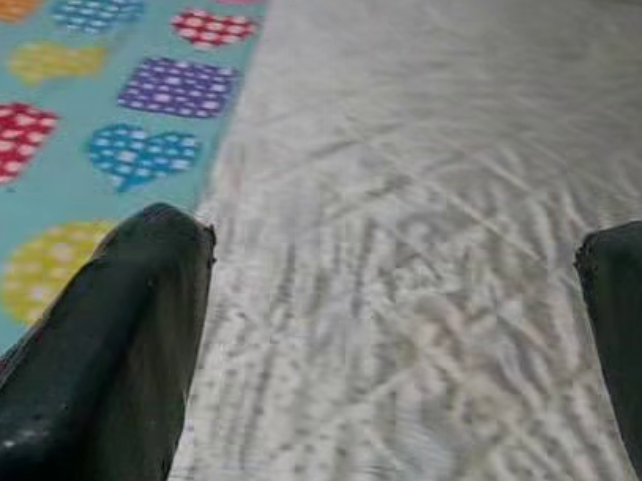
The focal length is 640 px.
Is it pixel column 365, row 237 or pixel column 27, row 85 that's farther from the camera?
Pixel column 27, row 85.
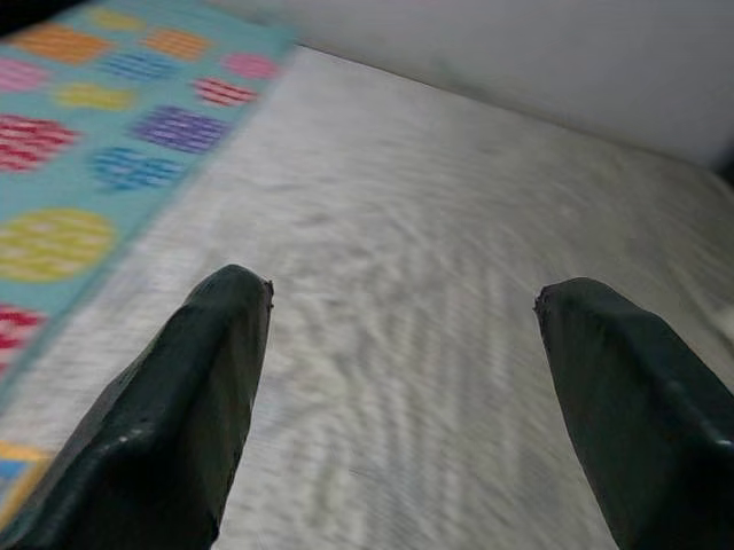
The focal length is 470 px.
Is it pixel column 610, row 193 or pixel column 85, row 187 that's farther from the camera?
Pixel column 610, row 193.
